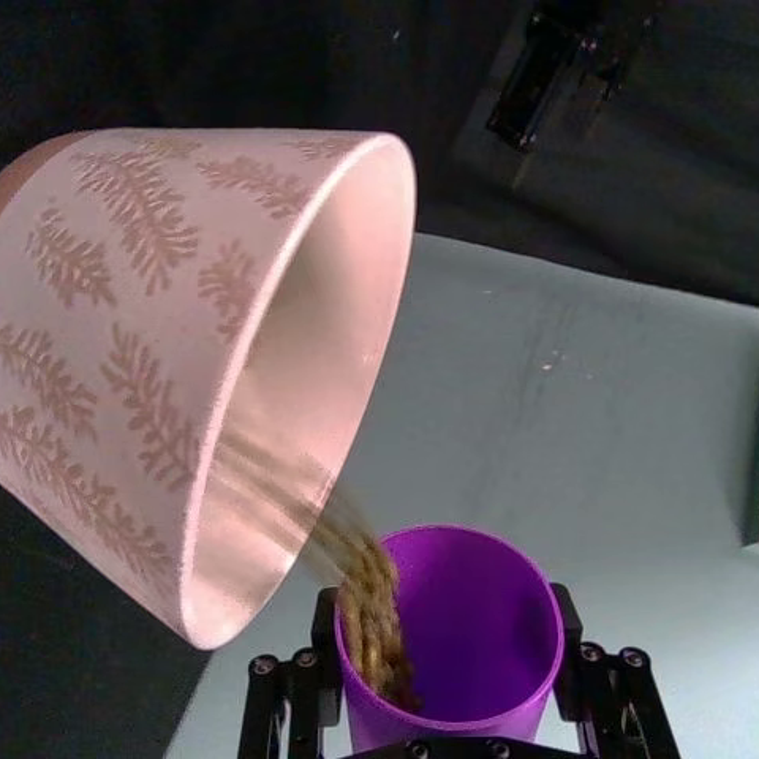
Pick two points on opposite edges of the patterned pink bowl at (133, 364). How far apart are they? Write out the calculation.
True size ≈ 9.6 cm
Opposite edges: (66, 540), (242, 130)
Size in the image = √((242 - 66)² + (540 - 130)²) = 446 px
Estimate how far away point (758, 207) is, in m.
0.804
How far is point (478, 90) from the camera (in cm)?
66.7
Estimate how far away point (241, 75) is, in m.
0.217
